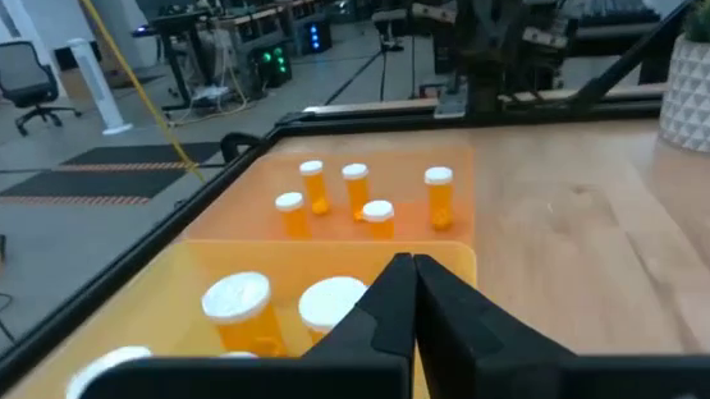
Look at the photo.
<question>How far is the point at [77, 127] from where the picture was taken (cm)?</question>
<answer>It's about 467.2 centimetres away.</answer>
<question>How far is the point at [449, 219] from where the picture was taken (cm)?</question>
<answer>It's about 42.1 centimetres away.</answer>
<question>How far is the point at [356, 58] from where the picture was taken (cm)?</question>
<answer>It's about 514.6 centimetres away.</answer>
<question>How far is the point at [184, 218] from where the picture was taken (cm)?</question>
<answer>It's about 52.1 centimetres away.</answer>
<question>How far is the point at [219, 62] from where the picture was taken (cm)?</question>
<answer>It's about 426.0 centimetres away.</answer>
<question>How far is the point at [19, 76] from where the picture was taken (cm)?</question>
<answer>It's about 451.0 centimetres away.</answer>
